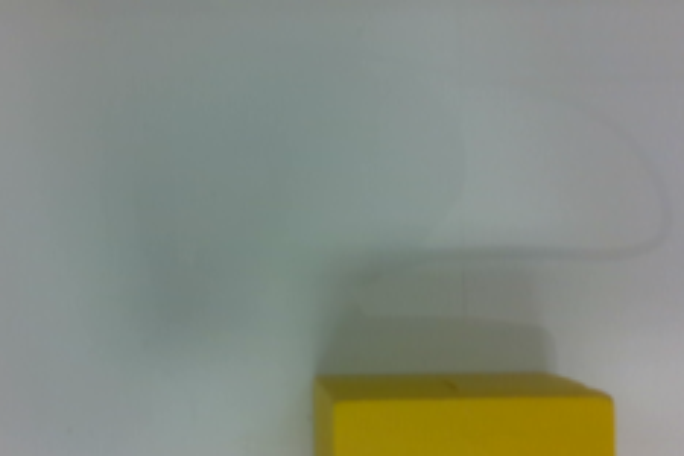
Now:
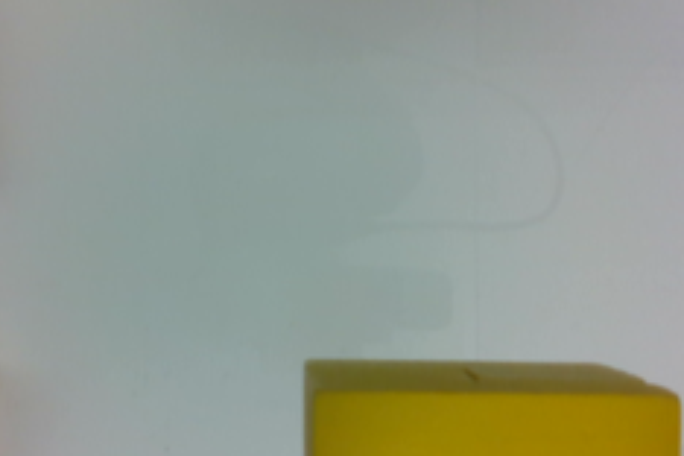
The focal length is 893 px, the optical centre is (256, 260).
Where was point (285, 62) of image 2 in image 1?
[283, 6]
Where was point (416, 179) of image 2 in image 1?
[492, 186]
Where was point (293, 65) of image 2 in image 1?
[297, 10]
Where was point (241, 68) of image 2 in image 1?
[214, 15]
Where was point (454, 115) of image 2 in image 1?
[549, 85]
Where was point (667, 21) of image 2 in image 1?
out of view
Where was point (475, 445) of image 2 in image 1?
moved
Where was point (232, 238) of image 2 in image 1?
[204, 283]
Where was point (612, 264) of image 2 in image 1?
out of view
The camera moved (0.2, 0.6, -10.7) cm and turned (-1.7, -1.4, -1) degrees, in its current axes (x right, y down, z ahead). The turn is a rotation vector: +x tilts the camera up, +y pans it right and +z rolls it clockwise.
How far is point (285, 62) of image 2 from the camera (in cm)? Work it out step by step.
Same point in image 1: (283, 6)
Lens distortion: small
Without the rotation = (283, 6) rotated by (1.7, 1.4, 1) degrees = (310, -22)
Disparity in y = -22 − 62 = -84 px
Pixels from centre = -22 − 260 = -282 px
Depth = (focal length × move down − pixels from centre × move ahead) / disparity = (893 × 0.6 − (-282) × (-10.7)) / (-84) = (535.8 − 3017.4) / (-84) = -2481.6 / (-84) = 29.5 cm
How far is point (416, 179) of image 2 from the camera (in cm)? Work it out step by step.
Same point in image 1: (492, 186)
Lens distortion: small
Without the rotation = (492, 186) rotated by (1.7, 1.4, 1) degrees = (518, 163)
Disparity in x = 518 − 416 = 102 px
Pixels from centre = 518 − 256 = 262 px
Depth = (focal length × move right − pixels from centre × move ahead) / disparity = (893 × 0.2 − 262 × (-10.7)) / 102 = (178.6 − (-2803.4)) / 102 = 2982 / 102 = 29.2 cm
